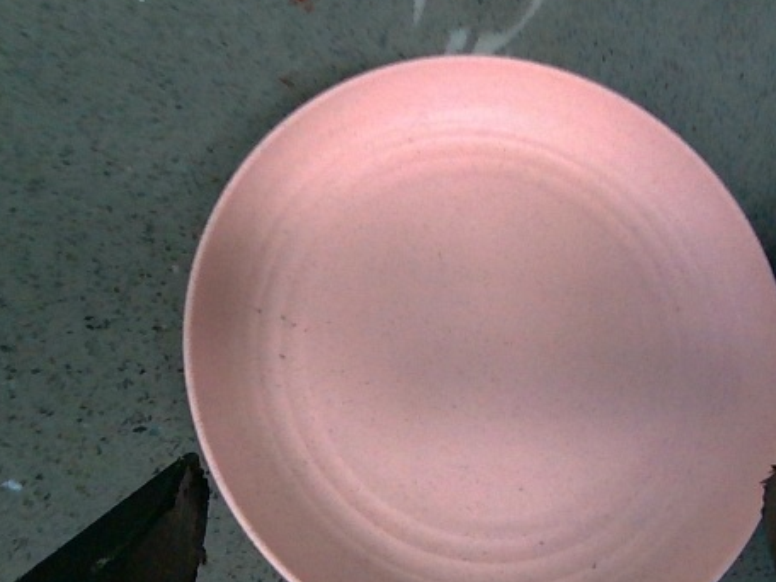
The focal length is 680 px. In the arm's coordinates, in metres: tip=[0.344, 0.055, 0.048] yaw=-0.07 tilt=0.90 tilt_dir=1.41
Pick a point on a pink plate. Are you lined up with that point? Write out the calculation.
Pink plate: at (489, 353)
Spot straight below the gripper: (391, 549)
Offset right in the image: about 0.036 m
Offset up in the image: about 0.075 m
Image right, in the arm's axes = (cos(yaw), sin(yaw)) = (cos(-0.07), sin(-0.07)) = (0.998, -0.070)
Image up, in the arm's axes = (-sin(yaw), cos(yaw)) = (0.070, 0.998)
Move = offset right * image right + offset up * image up = 0.036 * (0.998, -0.070) + 0.075 * (0.070, 0.998) = (0.041, 0.072) m
Goal = tip + move = (0.344, 0.055) + (0.041, 0.072) = (0.385, 0.127) m
Length of the move = sqrt(0.041^2 + 0.072^2) = 0.083 m
Lined up (within 0.02 m)? 0.083 >= 0.02, so no
